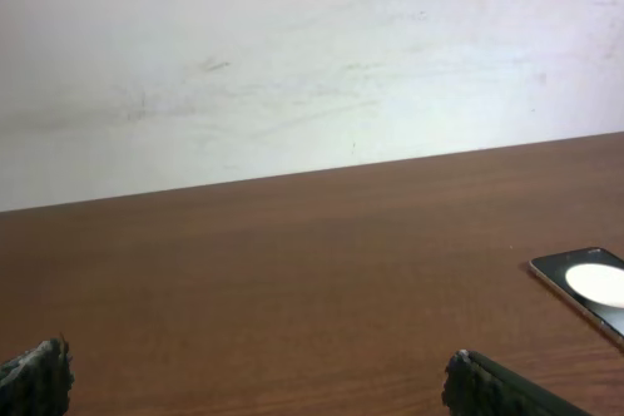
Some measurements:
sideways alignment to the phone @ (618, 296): right: 279 mm
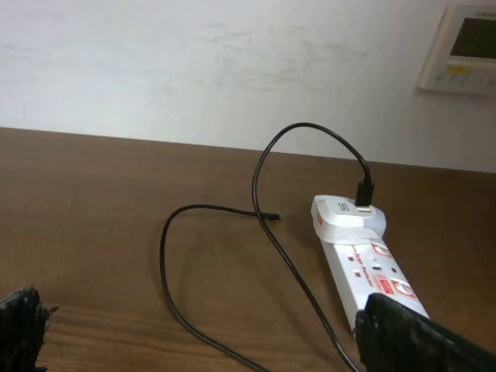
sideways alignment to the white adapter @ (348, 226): right: 148 mm
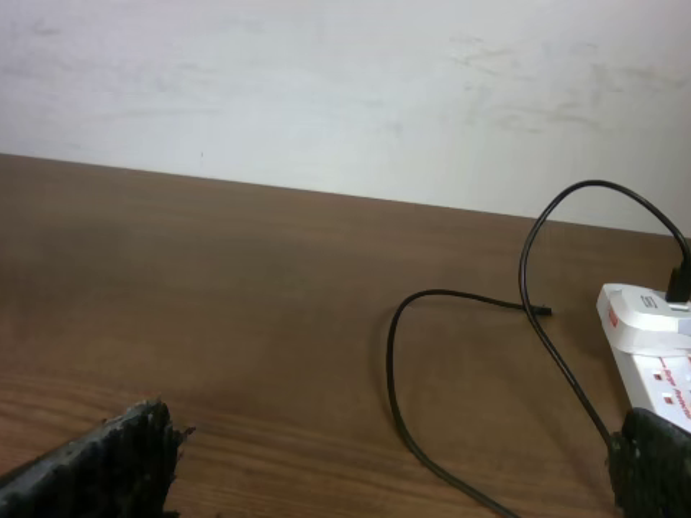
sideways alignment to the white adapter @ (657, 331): right: 186 mm
